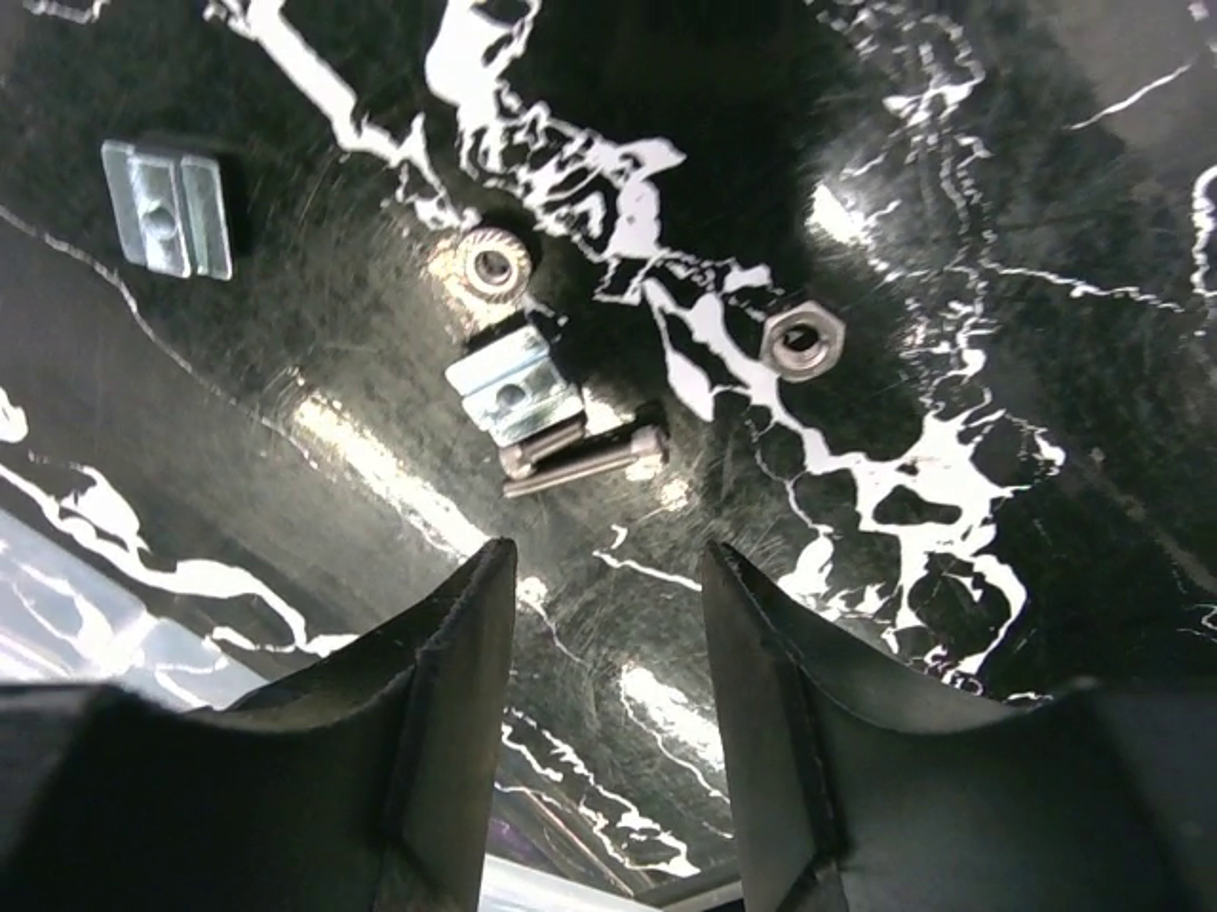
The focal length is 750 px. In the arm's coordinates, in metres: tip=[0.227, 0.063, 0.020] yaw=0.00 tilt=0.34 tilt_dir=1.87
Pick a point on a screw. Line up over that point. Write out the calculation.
Screw: at (594, 468)
Where the gripper would land: (614, 518)
Offset right in the picture ≈ -0.004 m
Offset up in the picture ≈ 0.015 m
Picture right, in the arm's axes = (cos(yaw), sin(yaw)) = (cos(0.00), sin(0.00)) = (1.000, 0.000)
Picture up, in the arm's axes = (-sin(yaw), cos(yaw)) = (0.000, 1.000)
Move = offset right * picture right + offset up * picture up = -0.004 * (1.000, 0.000) + 0.015 * (0.000, 1.000) = (-0.004, 0.015) m
Target = tip + move = (0.227, 0.063) + (-0.004, 0.015) = (0.223, 0.078) m
Length of the move = sqrt((-0.004)^2 + 0.015^2) = 0.016 m
Lined up already (within 0.02 m)? 0.016 < 0.02, so yes
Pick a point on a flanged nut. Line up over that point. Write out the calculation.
Flanged nut: at (493, 263)
Where the gripper would land: (614, 518)
Offset right in the picture ≈ -0.021 m
Offset up in the picture ≈ 0.057 m
Picture right, in the arm's axes = (cos(yaw), sin(yaw)) = (cos(0.00), sin(0.00)) = (1.000, 0.000)
Picture up, in the arm's axes = (-sin(yaw), cos(yaw)) = (0.000, 1.000)
Move = offset right * picture right + offset up * picture up = -0.021 * (1.000, 0.000) + 0.057 * (0.000, 1.000) = (-0.021, 0.057) m
Target = tip + move = (0.227, 0.063) + (-0.021, 0.057) = (0.206, 0.120) m
Length of the move = sqrt((-0.021)^2 + 0.057^2) = 0.061 m
Lined up already (within 0.02 m)? 0.061 >= 0.02, so no
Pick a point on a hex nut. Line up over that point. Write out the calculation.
Hex nut: at (805, 342)
Where the gripper would land: (614, 518)
Offset right in the picture ≈ 0.035 m
Offset up in the picture ≈ 0.043 m
Picture right, in the arm's axes = (cos(yaw), sin(yaw)) = (cos(0.00), sin(0.00)) = (1.000, 0.000)
Picture up, in the arm's axes = (-sin(yaw), cos(yaw)) = (0.000, 1.000)
Move = offset right * picture right + offset up * picture up = 0.035 * (1.000, 0.000) + 0.043 * (0.000, 1.000) = (0.035, 0.043) m
Target = tip + move = (0.227, 0.063) + (0.035, 0.043) = (0.262, 0.106) m
Length of the move = sqrt(0.035^2 + 0.043^2) = 0.055 m
Lined up already (within 0.02 m)? 0.055 >= 0.02, so no
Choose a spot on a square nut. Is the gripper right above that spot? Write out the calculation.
Square nut: at (514, 379)
Where the gripper would land: (614, 518)
Offset right in the picture ≈ -0.017 m
Offset up in the picture ≈ 0.037 m
Picture right, in the arm's axes = (cos(yaw), sin(yaw)) = (cos(0.00), sin(0.00)) = (1.000, 0.000)
Picture up, in the arm's axes = (-sin(yaw), cos(yaw)) = (0.000, 1.000)
Move = offset right * picture right + offset up * picture up = -0.017 * (1.000, 0.000) + 0.037 * (0.000, 1.000) = (-0.017, 0.037) m
Target = tip + move = (0.227, 0.063) + (-0.017, 0.037) = (0.210, 0.100) m
Length of the move = sqrt((-0.017)^2 + 0.037^2) = 0.041 m
Lined up (within 0.02 m)? 0.041 >= 0.02, so no
